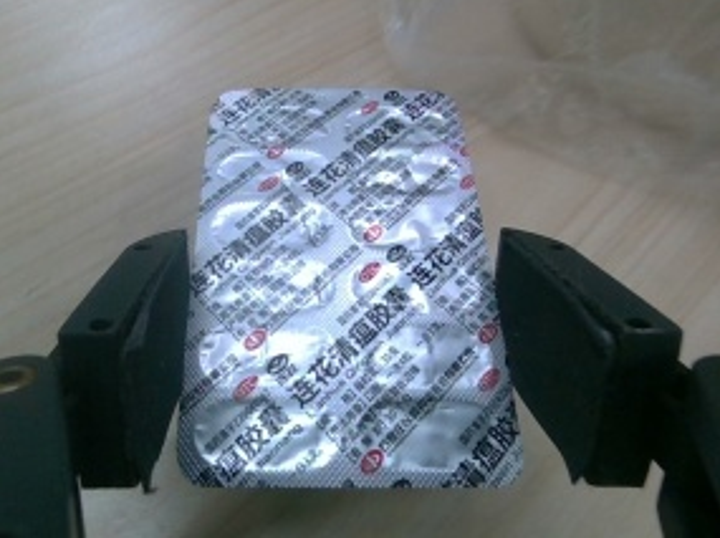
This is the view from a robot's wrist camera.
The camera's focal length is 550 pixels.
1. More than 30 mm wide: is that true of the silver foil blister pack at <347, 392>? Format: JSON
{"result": true}
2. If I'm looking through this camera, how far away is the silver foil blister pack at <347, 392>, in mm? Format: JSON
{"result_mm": 86}
